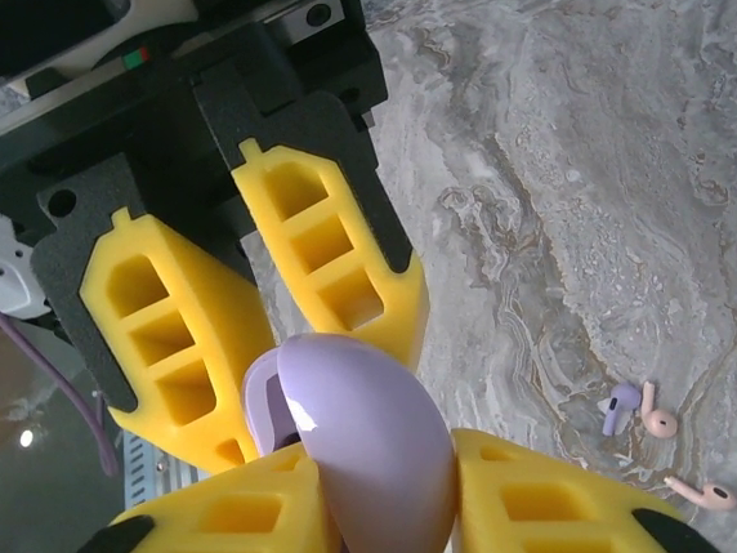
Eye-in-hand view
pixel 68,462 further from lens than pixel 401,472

Yes

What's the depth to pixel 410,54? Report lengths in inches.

Pixel 410,54 sits about 21.3 inches away.

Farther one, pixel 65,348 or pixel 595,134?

Looks like pixel 65,348.

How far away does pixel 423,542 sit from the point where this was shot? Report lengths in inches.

Approximately 2.9 inches.

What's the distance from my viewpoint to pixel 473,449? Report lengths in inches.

Looks like 3.2 inches.

